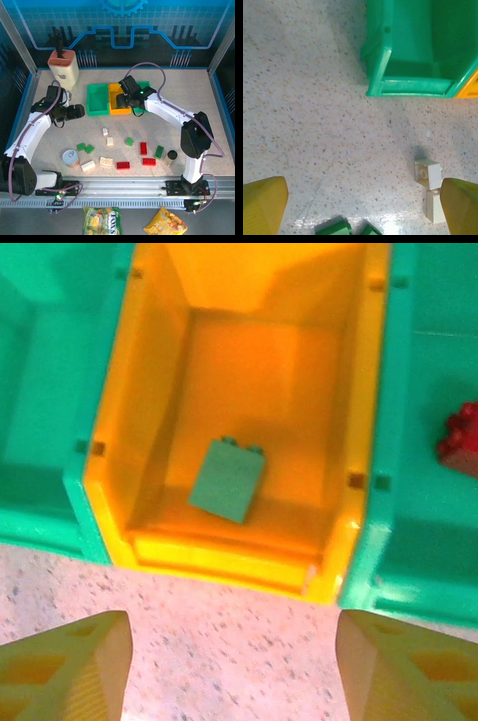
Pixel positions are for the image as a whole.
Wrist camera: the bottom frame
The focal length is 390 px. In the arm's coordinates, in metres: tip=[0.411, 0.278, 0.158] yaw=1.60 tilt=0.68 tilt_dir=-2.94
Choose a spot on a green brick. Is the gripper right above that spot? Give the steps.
Green brick: at (228, 480)
Where the gripper would land: (265, 593)
Offset right in the picture ≈ -0.016 m
Offset up in the picture ≈ 0.061 m
Picture right, in the arm's axes = (cos(yaw), sin(yaw)) = (cos(1.60), sin(1.60)) = (-0.029, 1.000)
Picture up, in the arm's axes = (-sin(yaw), cos(yaw)) = (-1.000, -0.029)
Move = offset right · picture right + offset up · picture up = -0.016 · (-0.029, 1.000) + 0.061 · (-1.000, -0.029) = (-0.061, -0.018) m
New position = tip + move = (0.411, 0.278) + (-0.061, -0.018) = (0.350, 0.260) m
Length of the move = √((-0.061)² + (-0.018)²) = 0.064 m
Lined up (within 0.02 m)? 0.064 ≥ 0.02, so no
